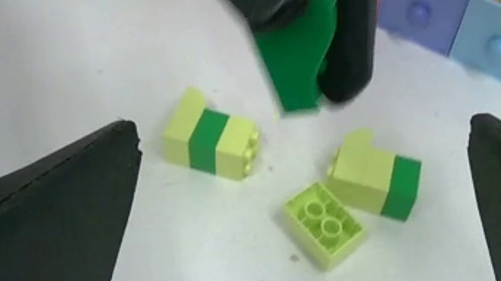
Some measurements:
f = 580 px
Is the breadth of the lime brick @ (x=322, y=226) smaller than 7.6 cm?
a. Yes b. No
Answer: a. Yes
The lime brick @ (x=322, y=226) is how far from the camera?
a. 25.4 cm b. 36.7 cm
Answer: b. 36.7 cm
